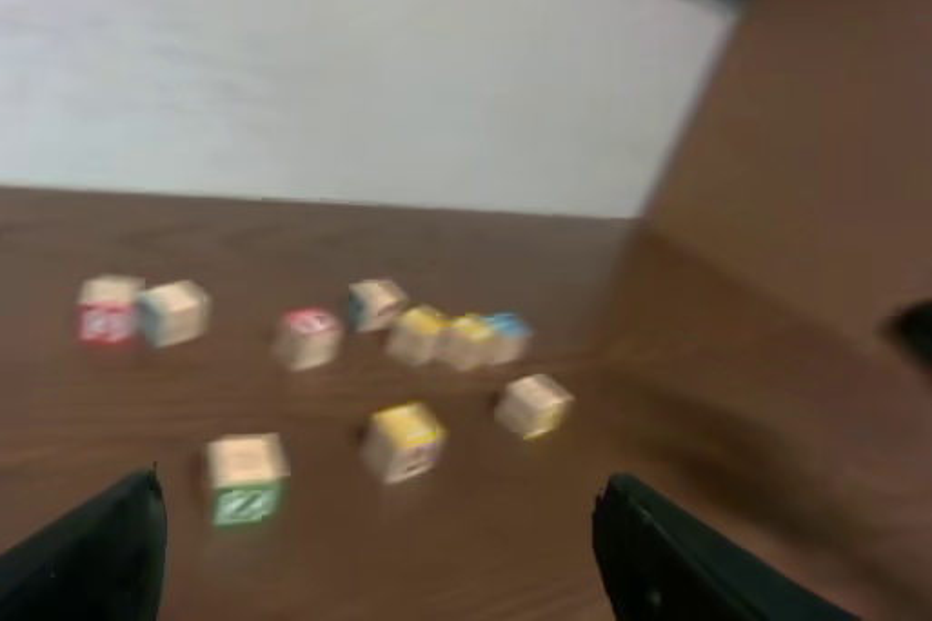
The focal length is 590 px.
whats the distance to the red-faced wooden cube at pixel <109, 293> from the gripper fingers
0.333m

Identify whether the white green-marked wooden cube at pixel <246, 458> is left or right of the gripper in the image.
left

Distance from the jaw tips to the white green-marked wooden cube at pixel <246, 458> along the approach axis?
0.156m

